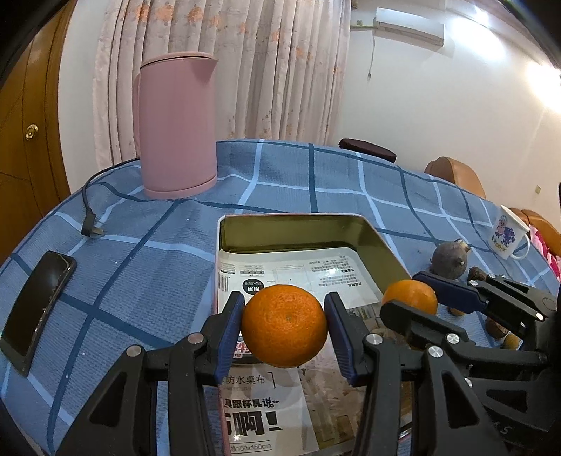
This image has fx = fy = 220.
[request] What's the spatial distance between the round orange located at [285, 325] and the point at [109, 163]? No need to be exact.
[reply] About 90 cm.
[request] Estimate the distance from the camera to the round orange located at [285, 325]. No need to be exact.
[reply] About 9 cm.
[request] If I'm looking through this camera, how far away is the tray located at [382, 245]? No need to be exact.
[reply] About 19 cm.
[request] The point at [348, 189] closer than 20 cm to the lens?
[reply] No.
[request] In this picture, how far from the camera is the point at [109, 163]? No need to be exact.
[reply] About 59 cm.
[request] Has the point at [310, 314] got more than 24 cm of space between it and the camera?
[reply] No.
